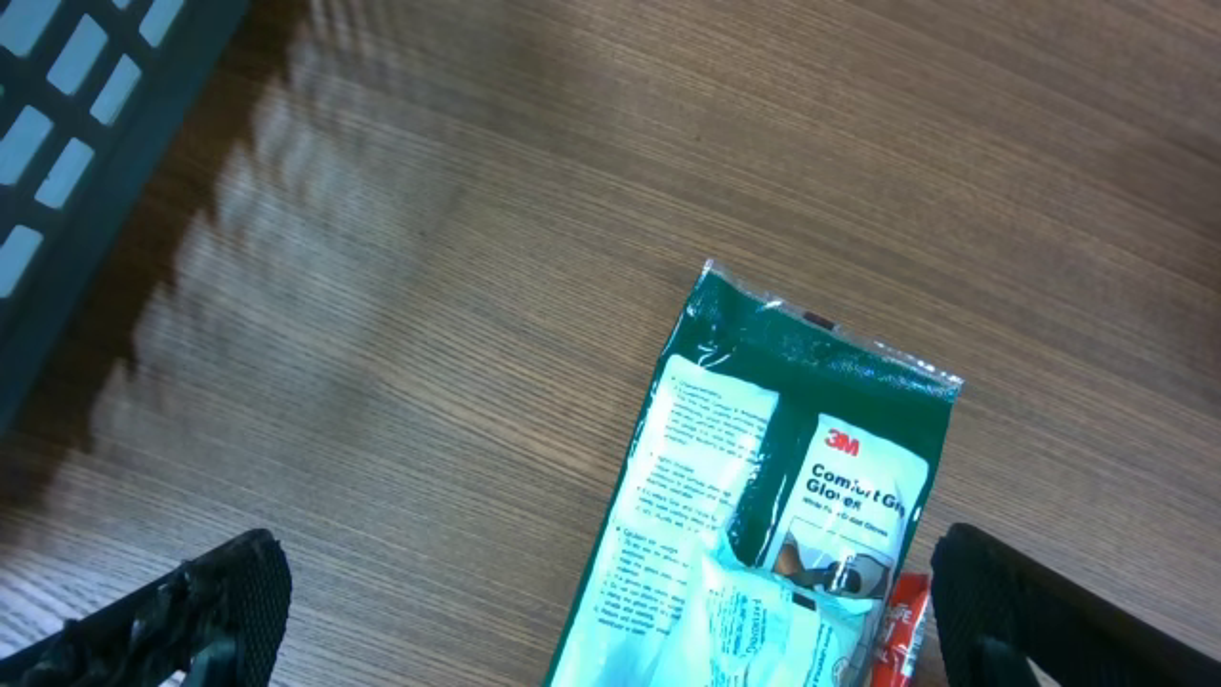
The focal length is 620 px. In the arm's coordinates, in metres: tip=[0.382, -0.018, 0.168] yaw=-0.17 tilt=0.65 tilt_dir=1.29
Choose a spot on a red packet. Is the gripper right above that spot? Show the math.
Red packet: at (901, 638)
Spot straight below the gripper: (573, 500)
Error right in the picture ≈ 0.129 m
Error up in the picture ≈ -0.051 m
Picture right, in the arm's axes = (cos(yaw), sin(yaw)) = (cos(-0.17), sin(-0.17)) = (0.986, -0.169)
Picture up, in the arm's axes = (-sin(yaw), cos(yaw)) = (0.169, 0.986)
Move = error right × picture right + error up × picture up = 0.129 × (0.986, -0.169) + (-0.051) × (0.169, 0.986) = (0.119, -0.072) m
Goal = tip + move = (0.382, -0.018) + (0.119, -0.072) = (0.501, -0.090) m
Length of the move = √(0.119² + (-0.072)²) = 0.139 m
Lined up (within 0.02 m)? 0.139 ≥ 0.02, so no
